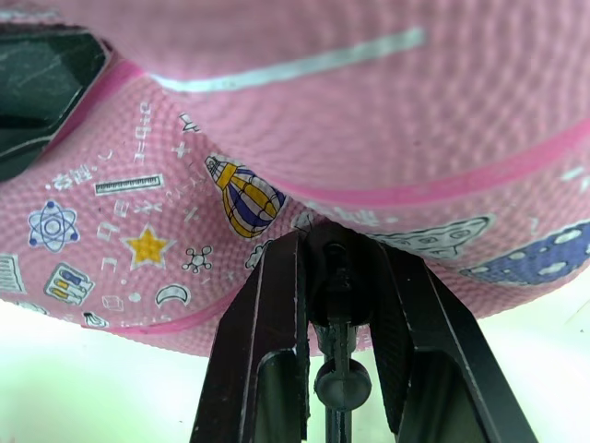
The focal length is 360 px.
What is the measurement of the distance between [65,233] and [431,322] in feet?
0.251

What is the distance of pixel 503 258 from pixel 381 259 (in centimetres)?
2.3

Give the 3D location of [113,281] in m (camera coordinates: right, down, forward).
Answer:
(-0.041, 0.014, 0.081)

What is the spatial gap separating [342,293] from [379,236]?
0.053 ft

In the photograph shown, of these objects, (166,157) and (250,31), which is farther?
(166,157)

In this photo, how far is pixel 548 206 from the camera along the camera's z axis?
0.055 m

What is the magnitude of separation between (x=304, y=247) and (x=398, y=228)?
3.2 cm

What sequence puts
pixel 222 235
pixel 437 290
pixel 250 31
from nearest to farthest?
pixel 250 31 → pixel 437 290 → pixel 222 235

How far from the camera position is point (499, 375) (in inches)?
2.20

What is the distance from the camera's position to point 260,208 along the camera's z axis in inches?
3.51

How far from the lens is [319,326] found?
0.082 m

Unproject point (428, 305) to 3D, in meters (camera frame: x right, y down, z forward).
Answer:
(0.024, 0.016, 0.064)

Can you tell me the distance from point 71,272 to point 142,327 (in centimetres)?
2.4

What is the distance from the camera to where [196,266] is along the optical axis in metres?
0.085

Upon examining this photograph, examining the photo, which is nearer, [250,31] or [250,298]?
[250,31]

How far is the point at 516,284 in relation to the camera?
0.075 meters

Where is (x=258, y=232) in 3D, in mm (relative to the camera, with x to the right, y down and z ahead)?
(-9, 4, 92)

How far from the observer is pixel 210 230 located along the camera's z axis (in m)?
0.086

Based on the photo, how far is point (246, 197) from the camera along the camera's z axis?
3.43 inches

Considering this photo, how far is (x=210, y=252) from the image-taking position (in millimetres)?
87

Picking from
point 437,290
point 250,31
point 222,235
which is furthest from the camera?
point 222,235

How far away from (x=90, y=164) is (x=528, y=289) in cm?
9.8
